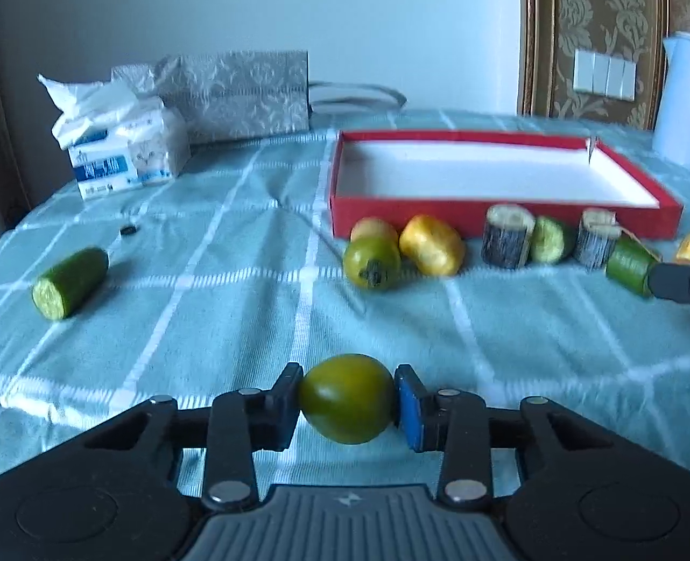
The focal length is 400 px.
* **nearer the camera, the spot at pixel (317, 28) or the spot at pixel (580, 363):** spot at pixel (580, 363)
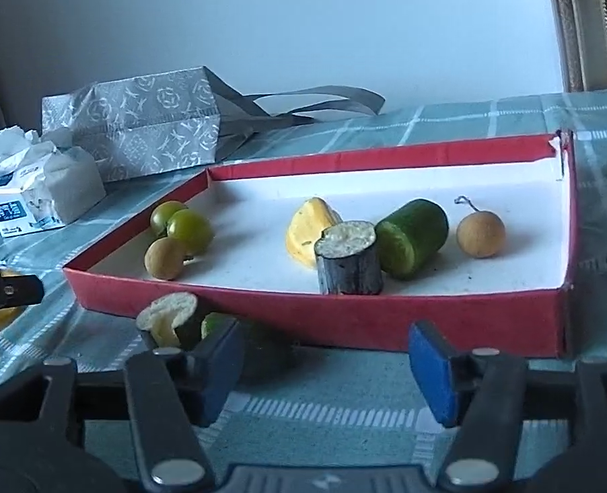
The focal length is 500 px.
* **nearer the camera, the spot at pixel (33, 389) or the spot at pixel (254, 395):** spot at pixel (33, 389)
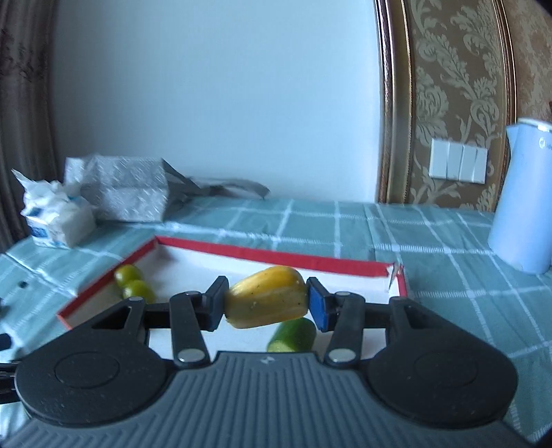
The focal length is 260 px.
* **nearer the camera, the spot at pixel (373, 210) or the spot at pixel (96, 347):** spot at pixel (96, 347)
